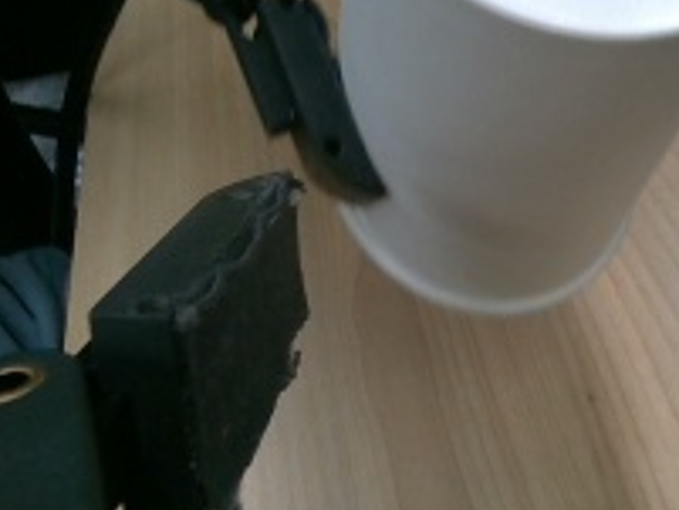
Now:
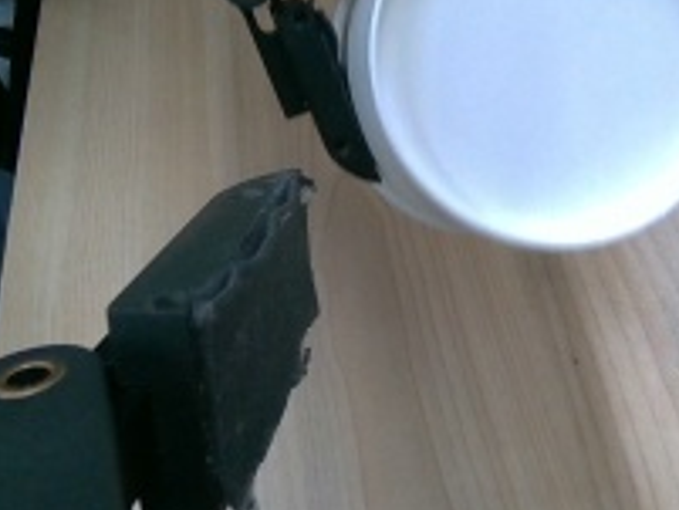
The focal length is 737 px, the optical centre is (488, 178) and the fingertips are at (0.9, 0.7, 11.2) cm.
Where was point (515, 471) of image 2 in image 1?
[540, 503]
